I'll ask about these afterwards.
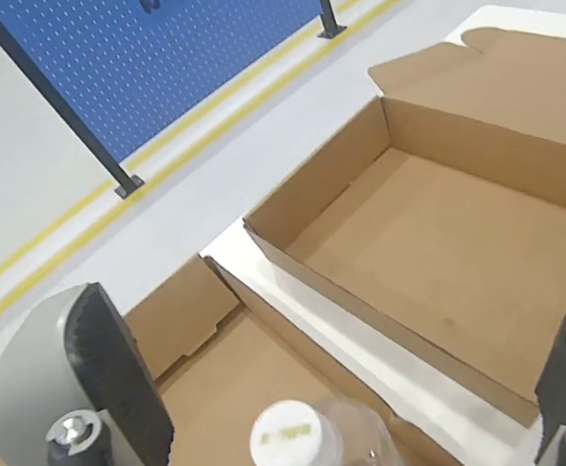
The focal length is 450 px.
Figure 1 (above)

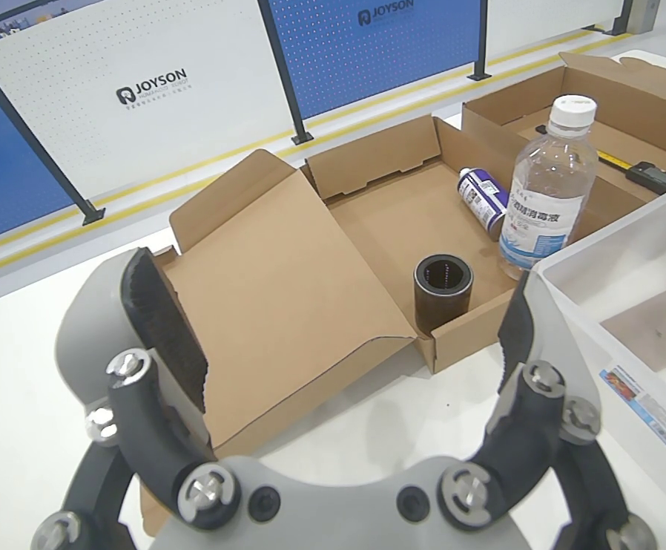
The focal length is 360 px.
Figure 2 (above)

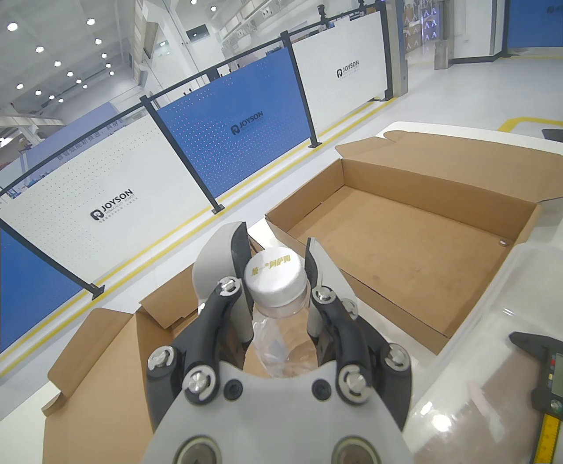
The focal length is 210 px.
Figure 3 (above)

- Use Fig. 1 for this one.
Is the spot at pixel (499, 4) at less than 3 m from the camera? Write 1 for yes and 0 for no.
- 1
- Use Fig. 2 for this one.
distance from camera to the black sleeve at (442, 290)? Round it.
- 0.3 m, roughly.
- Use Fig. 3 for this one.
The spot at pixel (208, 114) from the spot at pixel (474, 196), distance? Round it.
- They're about 2.2 m apart.
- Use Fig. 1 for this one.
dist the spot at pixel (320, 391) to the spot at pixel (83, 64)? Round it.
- They're about 2.2 m apart.
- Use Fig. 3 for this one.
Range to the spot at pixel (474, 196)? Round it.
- Roughly 0.3 m.
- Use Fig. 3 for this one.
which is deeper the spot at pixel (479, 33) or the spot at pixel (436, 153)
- The spot at pixel (479, 33) is further.
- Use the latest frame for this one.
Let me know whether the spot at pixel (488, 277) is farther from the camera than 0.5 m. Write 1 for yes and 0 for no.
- 0
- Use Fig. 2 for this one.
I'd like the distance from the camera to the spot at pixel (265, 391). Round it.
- Estimated at 0.3 m.
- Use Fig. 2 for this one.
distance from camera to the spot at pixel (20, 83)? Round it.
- I'd say 1.7 m.
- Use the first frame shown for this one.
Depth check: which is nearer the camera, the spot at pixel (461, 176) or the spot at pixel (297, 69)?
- The spot at pixel (461, 176).
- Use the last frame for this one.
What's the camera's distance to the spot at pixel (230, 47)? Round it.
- Close to 2.5 m.
